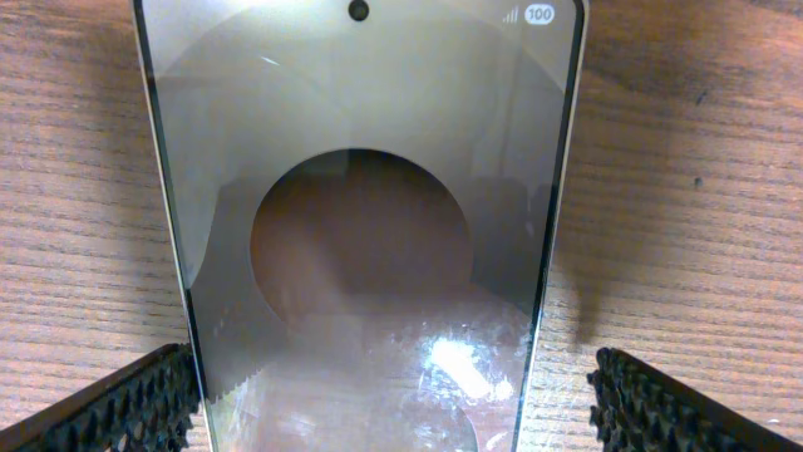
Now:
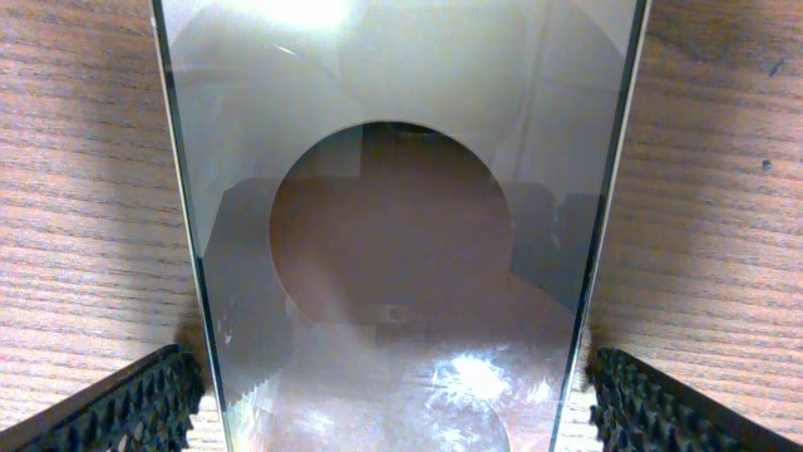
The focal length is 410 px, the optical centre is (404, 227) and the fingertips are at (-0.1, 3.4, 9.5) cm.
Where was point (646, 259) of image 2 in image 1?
[597, 267]
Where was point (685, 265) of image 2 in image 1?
[632, 272]
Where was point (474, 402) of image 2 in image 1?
[443, 401]
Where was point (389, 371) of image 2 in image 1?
[363, 374]
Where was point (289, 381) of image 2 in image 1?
[270, 384]
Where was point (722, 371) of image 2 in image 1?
[669, 367]
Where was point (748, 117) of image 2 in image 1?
[680, 140]
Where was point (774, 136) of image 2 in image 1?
[704, 156]
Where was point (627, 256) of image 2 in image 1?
[580, 265]
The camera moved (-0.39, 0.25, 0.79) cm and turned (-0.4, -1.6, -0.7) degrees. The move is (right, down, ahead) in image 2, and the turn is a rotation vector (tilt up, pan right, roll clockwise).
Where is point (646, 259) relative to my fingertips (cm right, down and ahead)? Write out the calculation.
Match in image 1: (597, 267)
Lens distortion: small
With the camera's turn undone = (597, 267) rotated by (0.4, 1.6, 0.7) degrees = (611, 267)
Parallax in x = 611 - 646 = -35 px
Pixels from centre = 611 - 404 = 207 px
Depth = (focal length × move right - pixels from centre × move ahead) / parallax = (410 × (-0.39) - 207 × 0.79) / (-35) = (-159.9 - 163.53) / (-35) = -323.43 / (-35) = 9.2 cm
Right of the camera = (x - centre x) × depth / focal length = (646 - 404) × 9.2 / 410 = 5.4 cm
Down from the camera = (y - centre y) × depth / focal length = (259 - 227) × 9.2 / 410 = 0.7 cm
From the fingertips = (right, down, depth) - fingertips = (5.4, 0.7, 9.2) - (-0.1, 3.4, 9.5) = (5.5, -2.7, -0.3) cm
Between the fingers? no
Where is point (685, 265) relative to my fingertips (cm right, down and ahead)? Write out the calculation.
Match in image 1: (632, 272)
Lens distortion: small
With the camera's turn undone = (632, 272) rotated by (0.4, 1.6, 0.7) degrees = (646, 273)
Parallax in x = 646 - 685 = -39 px
Pixels from centre = 646 - 404 = 242 px
Depth = (focal length × move right - pixels from centre × move ahead) / parallax = (410 × (-0.39) - 242 × 0.79) / (-39) = (-159.9 - 191.18) / (-39) = -351.08 / (-39) = 9.0 cm
Right of the camera = (x - centre x) × depth / focal length = (685 - 404) × 9.0 / 410 = 6.2 cm
Down from the camera = (y - centre y) × depth / focal length = (265 - 227) × 9.0 / 410 = 0.8 cm
From the fingertips = (right, down, depth) - fingertips = (6.2, 0.8, 9.0) - (-0.1, 3.4, 9.5) = (6.3, -2.6, -0.5) cm
Between the fingers? no
